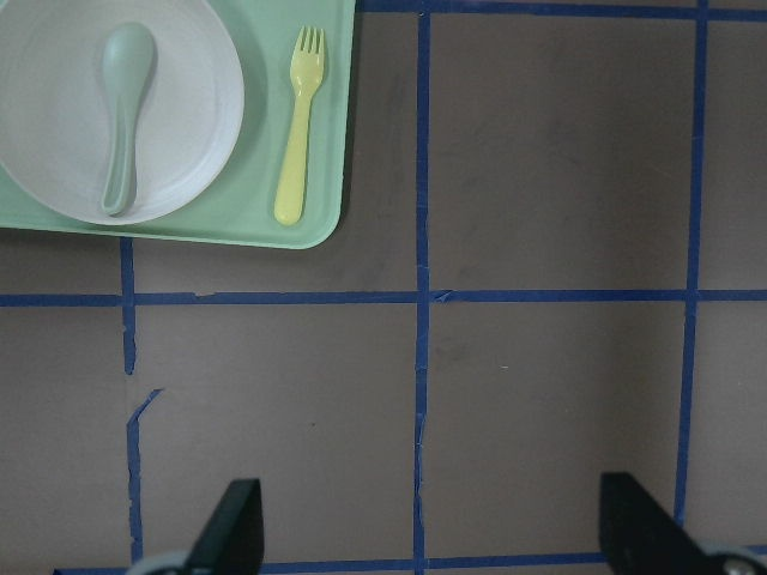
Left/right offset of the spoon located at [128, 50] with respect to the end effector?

Left 21.7 cm

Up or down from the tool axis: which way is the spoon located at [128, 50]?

Up

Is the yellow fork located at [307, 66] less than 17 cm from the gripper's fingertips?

No

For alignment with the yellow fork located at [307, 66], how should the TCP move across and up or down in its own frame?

Left 7.8 cm; up 20.6 cm

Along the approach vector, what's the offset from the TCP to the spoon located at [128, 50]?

29.8 cm

